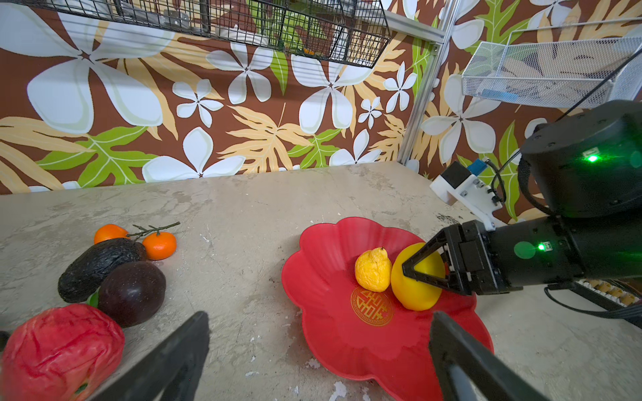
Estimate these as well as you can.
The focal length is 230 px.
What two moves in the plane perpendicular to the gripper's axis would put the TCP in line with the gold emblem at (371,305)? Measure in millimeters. 77 right, 180 down
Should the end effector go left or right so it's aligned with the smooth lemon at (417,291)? right
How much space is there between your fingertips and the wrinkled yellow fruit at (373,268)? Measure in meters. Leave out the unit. 0.242
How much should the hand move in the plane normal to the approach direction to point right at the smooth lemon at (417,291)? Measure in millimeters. 129 right, 143 down
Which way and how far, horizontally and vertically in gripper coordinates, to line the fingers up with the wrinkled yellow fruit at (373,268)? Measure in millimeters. 80 right, 139 down
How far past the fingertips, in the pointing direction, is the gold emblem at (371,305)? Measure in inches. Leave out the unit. 6.2
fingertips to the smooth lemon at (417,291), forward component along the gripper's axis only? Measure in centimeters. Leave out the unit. 14.6
